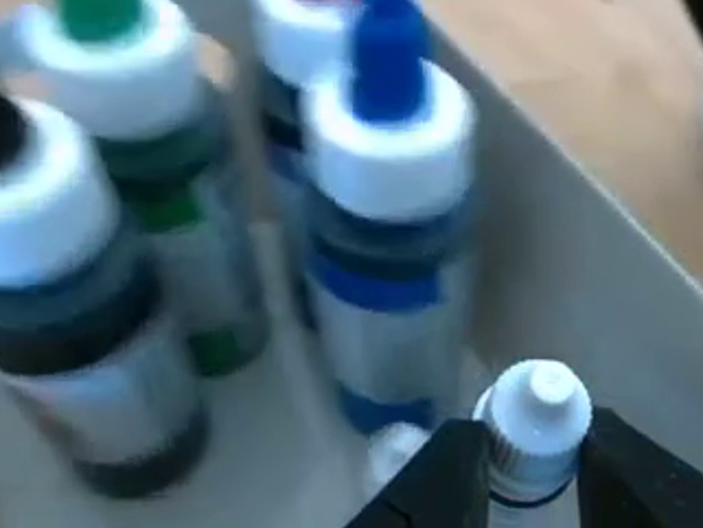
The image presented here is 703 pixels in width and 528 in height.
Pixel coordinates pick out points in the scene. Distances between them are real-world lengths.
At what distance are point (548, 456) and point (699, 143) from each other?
21.1 centimetres

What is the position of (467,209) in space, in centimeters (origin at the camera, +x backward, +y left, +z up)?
(-12.8, -2.1, 1.0)

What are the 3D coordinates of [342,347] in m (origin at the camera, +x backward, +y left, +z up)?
(-0.151, 0.001, -0.018)

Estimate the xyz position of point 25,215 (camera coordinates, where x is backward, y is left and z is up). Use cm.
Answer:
(-11.4, 4.7, 0.7)

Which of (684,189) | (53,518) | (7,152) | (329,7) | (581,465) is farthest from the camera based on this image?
(684,189)

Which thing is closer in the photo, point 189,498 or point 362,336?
point 362,336

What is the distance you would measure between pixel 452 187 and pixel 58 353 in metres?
0.074

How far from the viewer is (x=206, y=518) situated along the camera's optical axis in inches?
6.78

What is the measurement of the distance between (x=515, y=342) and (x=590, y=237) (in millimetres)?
48

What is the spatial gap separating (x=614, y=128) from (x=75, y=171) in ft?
0.680

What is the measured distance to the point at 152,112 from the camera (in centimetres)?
13.8

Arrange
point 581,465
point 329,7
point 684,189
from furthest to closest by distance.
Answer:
point 684,189 → point 329,7 → point 581,465

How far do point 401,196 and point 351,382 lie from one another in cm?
5.8

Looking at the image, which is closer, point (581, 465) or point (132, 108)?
point (581, 465)

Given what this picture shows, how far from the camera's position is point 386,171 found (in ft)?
0.376

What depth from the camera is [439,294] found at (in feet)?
0.445

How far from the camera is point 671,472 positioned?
0.076 meters

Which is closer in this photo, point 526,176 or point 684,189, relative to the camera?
point 526,176

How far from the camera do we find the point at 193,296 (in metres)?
0.171

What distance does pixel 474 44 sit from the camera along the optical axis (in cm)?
29.9

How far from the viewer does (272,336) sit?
0.675ft

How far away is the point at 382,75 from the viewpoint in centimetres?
11.0

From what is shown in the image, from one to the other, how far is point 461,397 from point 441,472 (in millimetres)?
109
